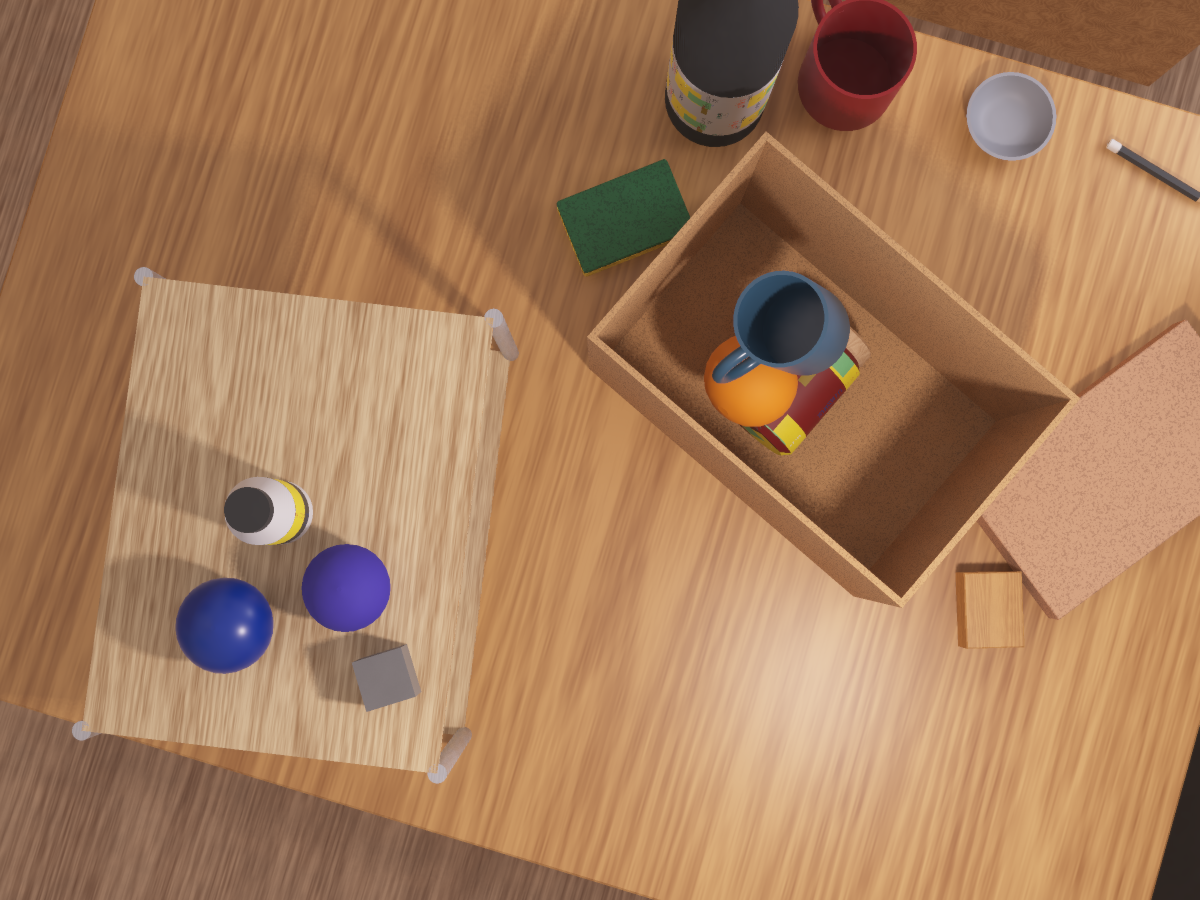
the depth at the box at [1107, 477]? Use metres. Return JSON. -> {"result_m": 1.33}
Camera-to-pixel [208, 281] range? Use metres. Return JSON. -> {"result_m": 1.37}
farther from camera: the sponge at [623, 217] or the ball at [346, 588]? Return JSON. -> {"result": "sponge"}
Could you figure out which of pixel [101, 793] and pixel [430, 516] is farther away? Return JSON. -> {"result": "pixel [101, 793]"}
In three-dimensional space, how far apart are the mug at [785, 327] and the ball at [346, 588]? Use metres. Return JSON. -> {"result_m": 0.39}
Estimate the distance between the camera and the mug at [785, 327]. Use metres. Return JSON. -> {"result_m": 1.22}
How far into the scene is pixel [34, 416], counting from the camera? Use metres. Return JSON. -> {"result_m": 1.36}
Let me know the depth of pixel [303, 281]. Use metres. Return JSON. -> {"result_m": 1.37}
